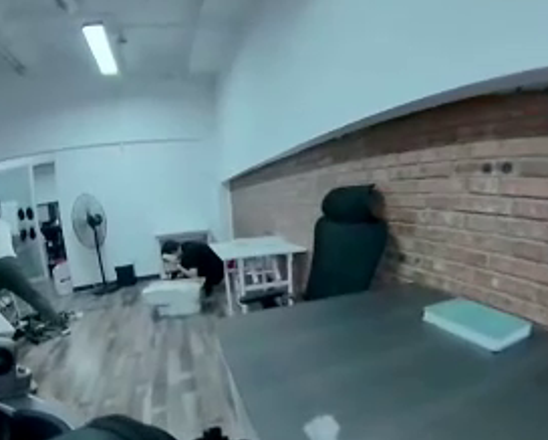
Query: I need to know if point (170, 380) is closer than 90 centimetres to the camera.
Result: No
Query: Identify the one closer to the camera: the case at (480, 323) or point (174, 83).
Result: The case at (480, 323)
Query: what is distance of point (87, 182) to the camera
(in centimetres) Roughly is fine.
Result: 437 centimetres
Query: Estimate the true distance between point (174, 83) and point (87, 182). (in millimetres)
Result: 1897 millimetres
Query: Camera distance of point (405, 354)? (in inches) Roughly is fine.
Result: 22 inches
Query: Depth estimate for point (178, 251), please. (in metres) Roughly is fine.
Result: 3.66 metres
